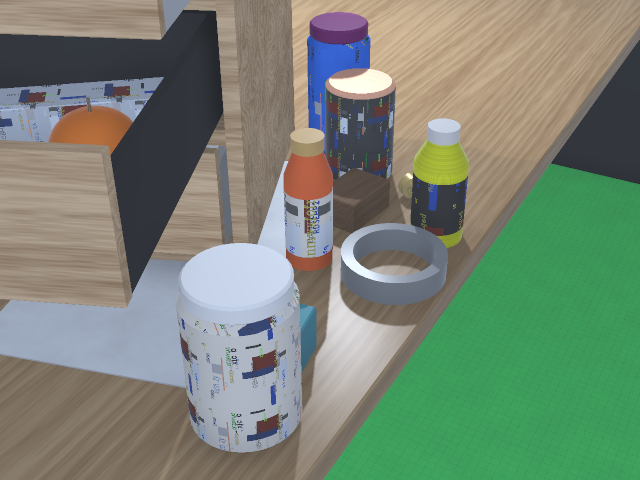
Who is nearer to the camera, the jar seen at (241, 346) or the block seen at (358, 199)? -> the jar
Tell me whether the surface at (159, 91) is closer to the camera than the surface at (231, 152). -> yes
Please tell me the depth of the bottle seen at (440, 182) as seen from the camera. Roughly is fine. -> about 81 cm
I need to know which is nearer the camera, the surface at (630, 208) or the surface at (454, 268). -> the surface at (454, 268)
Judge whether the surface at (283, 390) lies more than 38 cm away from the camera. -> yes
